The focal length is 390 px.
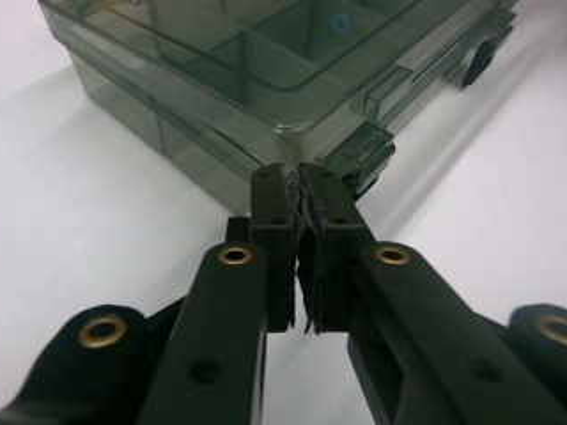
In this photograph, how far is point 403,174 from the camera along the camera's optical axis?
174mm

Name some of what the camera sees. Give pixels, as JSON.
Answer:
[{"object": "box", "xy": [261, 71]}]

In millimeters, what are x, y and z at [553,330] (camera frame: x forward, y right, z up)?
(57, 39, -17)

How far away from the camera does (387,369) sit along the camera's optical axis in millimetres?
67

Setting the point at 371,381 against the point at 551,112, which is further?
the point at 551,112

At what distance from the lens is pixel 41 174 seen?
0.16 m

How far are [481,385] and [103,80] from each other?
0.17 meters

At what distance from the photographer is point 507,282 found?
0.482ft

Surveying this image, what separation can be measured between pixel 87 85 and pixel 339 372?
0.17 m

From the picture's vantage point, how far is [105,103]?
0.573ft

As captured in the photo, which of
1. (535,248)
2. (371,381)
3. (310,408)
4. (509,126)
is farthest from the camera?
(509,126)

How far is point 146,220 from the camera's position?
148mm

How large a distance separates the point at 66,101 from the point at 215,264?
0.530 feet

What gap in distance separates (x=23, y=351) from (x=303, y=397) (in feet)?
0.29

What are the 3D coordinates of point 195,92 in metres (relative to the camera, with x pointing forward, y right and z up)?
(0.111, -0.026, 0.035)

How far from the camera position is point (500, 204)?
16.9 centimetres

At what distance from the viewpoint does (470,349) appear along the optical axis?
5.0 centimetres

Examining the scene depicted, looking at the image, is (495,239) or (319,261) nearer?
(319,261)
